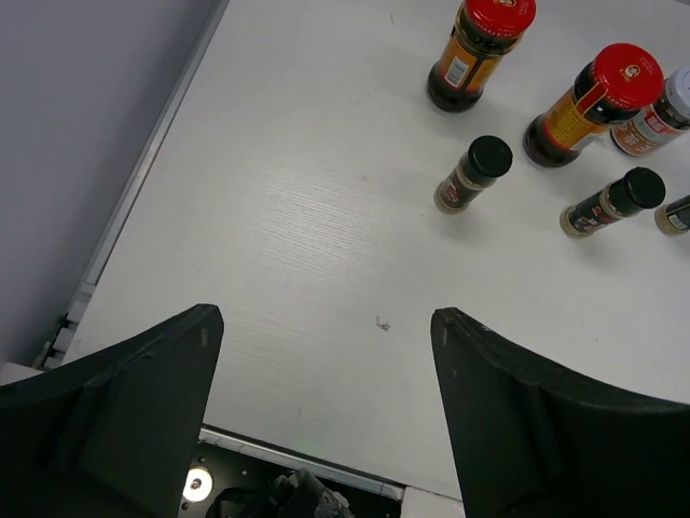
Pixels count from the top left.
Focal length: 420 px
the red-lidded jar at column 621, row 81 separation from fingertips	0.374 meters
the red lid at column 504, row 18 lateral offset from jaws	0.145 meters right
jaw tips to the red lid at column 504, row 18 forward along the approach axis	0.313 meters
